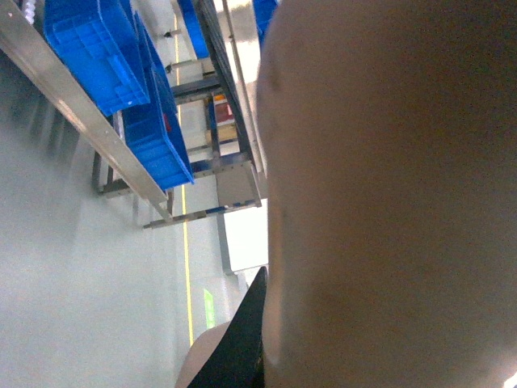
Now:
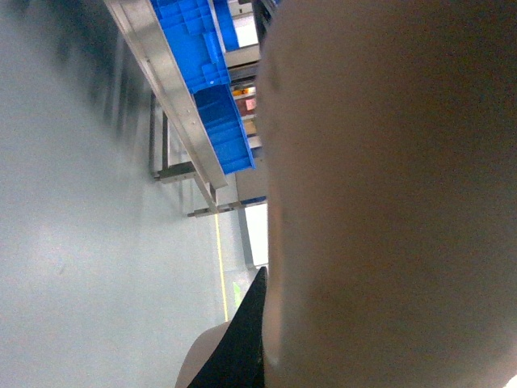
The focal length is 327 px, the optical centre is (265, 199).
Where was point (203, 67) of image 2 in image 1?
[116, 89]
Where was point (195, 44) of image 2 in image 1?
[102, 67]
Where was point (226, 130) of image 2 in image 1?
[154, 148]
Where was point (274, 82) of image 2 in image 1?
on the gripper
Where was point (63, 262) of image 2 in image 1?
out of view
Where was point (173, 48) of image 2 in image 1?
[77, 72]
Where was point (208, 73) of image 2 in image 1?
[122, 94]
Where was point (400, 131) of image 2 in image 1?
on the gripper
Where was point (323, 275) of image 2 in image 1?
on the gripper
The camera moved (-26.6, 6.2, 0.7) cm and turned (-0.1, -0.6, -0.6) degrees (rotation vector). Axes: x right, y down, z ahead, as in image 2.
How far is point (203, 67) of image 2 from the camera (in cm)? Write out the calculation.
Match in image 1: (116, 89)
Lens distortion: small
Corrected for the turn = (116, 89) rotated by (0.1, 0.6, 0.6) degrees = (121, 87)
Parallax in x = 121 − 203 = -82 px
Pixels from centre = 121 − 265 = -144 px
Depth = (focal length × move right − pixels from centre × move ahead) / parallax = (327 × (-26.6) − (-144) × 0.7) / (-82) = (-8698.2 − (-100.8)) / (-82) = -8597.4 / (-82) = 104.8 cm
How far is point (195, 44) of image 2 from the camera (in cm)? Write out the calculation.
Match in image 1: (102, 67)
Lens distortion: small
Corrected for the turn = (102, 67) rotated by (0.1, 0.6, 0.6) degrees = (108, 65)
Parallax in x = 108 − 195 = -87 px
Pixels from centre = 108 − 265 = -157 px
Depth = (focal length × move right − pixels from centre × move ahead) / parallax = (327 × (-26.6) − (-157) × 0.7) / (-87) = (-8698.2 − (-109.9)) / (-87) = -8588.3 / (-87) = 98.7 cm
